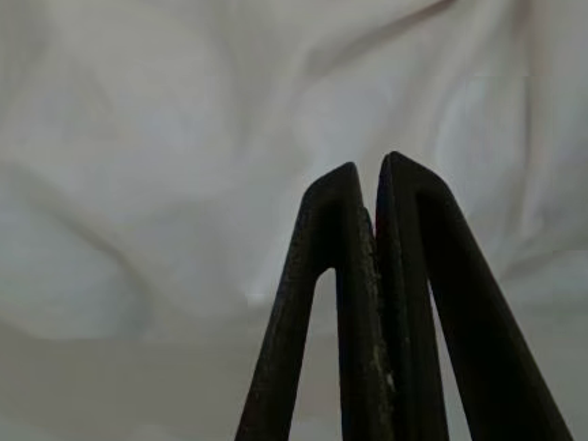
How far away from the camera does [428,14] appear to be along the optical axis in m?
0.320

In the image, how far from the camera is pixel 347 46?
303mm

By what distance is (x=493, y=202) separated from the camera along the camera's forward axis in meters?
0.286

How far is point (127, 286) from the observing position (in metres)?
0.288

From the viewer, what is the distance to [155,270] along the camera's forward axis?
0.278 metres

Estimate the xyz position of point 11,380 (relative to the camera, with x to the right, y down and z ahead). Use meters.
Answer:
(-0.156, 0.089, 0.488)

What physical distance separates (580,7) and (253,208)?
130 mm

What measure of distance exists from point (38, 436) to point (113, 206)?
290 millimetres

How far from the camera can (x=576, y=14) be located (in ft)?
0.973

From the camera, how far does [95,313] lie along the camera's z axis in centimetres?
29.6

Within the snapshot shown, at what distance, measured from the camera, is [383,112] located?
0.955 ft

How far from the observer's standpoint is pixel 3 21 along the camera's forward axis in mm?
303

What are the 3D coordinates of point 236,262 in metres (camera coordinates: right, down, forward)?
(-0.018, 0.013, 0.275)

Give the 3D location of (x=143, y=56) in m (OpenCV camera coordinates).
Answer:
(-0.049, -0.053, 0.290)
